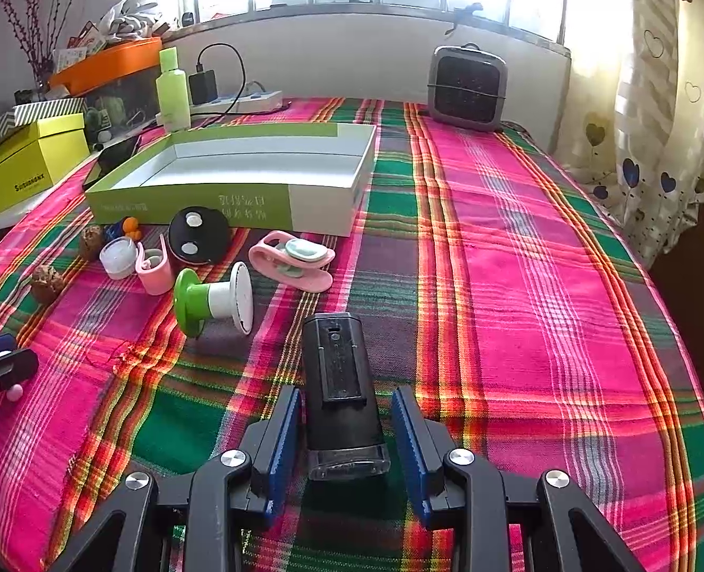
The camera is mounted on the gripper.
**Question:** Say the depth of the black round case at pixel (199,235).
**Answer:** 0.188 meters

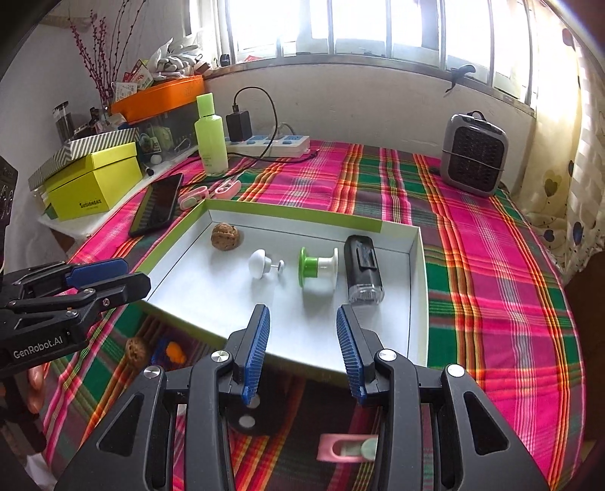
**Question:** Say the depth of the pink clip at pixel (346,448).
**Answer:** 0.096 meters

